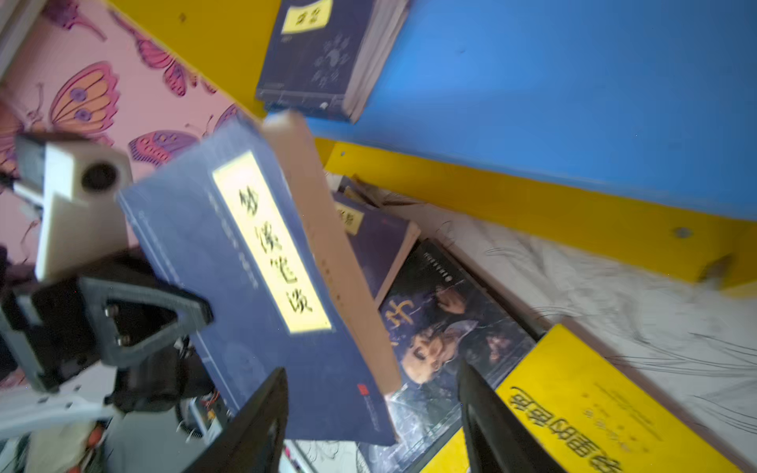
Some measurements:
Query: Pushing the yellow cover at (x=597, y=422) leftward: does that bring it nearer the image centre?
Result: yes
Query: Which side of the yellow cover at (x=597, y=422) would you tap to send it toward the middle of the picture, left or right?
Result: right
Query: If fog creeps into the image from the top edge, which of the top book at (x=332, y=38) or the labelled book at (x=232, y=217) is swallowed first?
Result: the top book
